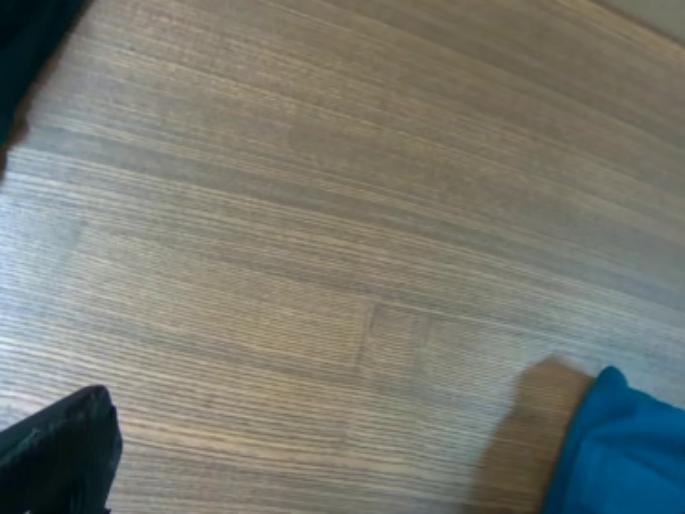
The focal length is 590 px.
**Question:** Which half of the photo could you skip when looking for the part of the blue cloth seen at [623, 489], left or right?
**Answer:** Left.

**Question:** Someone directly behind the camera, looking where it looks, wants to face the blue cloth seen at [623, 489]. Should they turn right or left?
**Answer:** Right.

